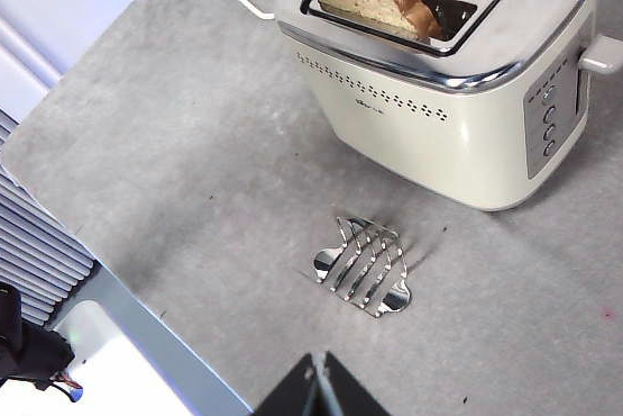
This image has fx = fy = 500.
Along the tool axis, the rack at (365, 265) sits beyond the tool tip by 37cm.
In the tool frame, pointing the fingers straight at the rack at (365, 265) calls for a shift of 5cm to the right and 11cm down.
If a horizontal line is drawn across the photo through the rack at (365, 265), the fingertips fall below it.
